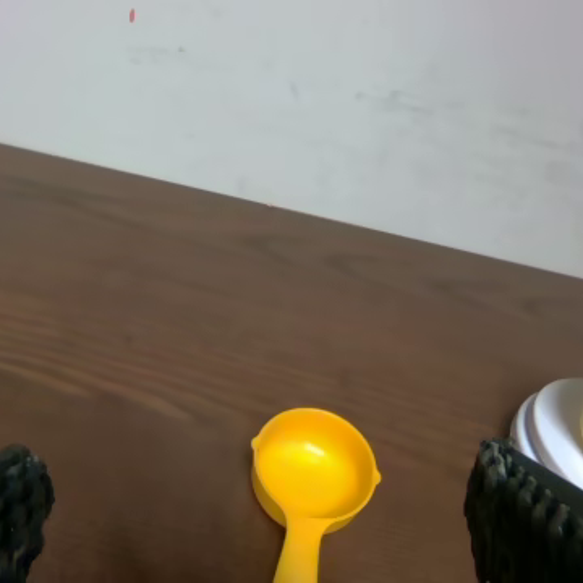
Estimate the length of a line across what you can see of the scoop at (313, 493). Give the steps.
Physical size ≈ 6.1 cm
Endpoints: (261, 504), (379, 480)
Size in pixels = √((379 - 261)² + (504 - 480)²) = 120 px
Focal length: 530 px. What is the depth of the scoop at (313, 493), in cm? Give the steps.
Depth = focal length × physical size / size in pixels = 530 × 6.1 / 120 = 26.9 cm
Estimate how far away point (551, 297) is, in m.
0.559
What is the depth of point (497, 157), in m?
0.567
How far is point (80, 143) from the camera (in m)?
0.601
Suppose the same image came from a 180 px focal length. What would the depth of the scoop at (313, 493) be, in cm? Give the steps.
Depth = focal length × physical size / size in pixels = 180 × 6.1 / 120 = 9.2 cm
